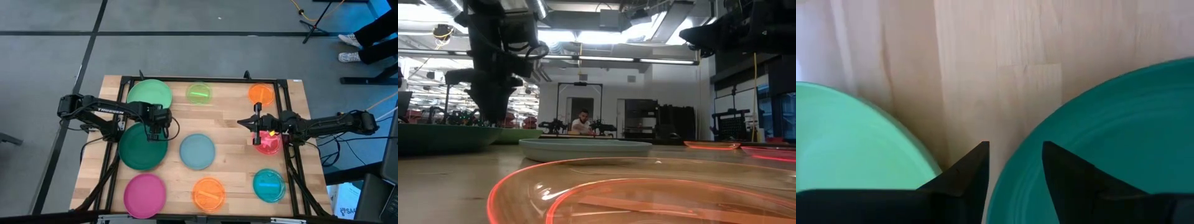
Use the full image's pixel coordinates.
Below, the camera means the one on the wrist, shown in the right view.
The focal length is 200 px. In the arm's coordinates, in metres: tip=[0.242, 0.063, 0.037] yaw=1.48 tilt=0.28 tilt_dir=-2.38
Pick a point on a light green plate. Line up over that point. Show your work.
Light green plate: at (852, 143)
Where the gripper would land: (1023, 128)
Gap right in the image ~ -0.164 m
Gap up in the image ~ -0.022 m
Image right, in the arm's axes = (cos(yaw), sin(yaw)) = (cos(1.48), sin(1.48)) = (0.091, 0.996)
Image up, in the arm's axes = (-sin(yaw), cos(yaw)) = (-0.996, 0.091)
Move = gap right * image right + gap up * image up = -0.164 * (0.091, 0.996) + (-0.022) * (-0.996, 0.091) = (0.007, -0.165) m
Target = tip + move = (0.242, 0.063) + (0.007, -0.165) = (0.249, -0.102) m
Distance to move = sqrt(0.007**2 + (-0.165)**2) = 0.165 m
Lined up to begin with (within 0.02 m)? 0.165 >= 0.02, so no
